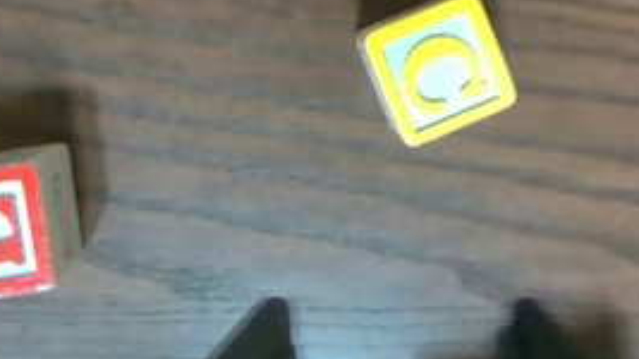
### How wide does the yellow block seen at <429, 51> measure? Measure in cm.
3.1

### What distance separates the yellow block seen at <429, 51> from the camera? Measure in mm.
186

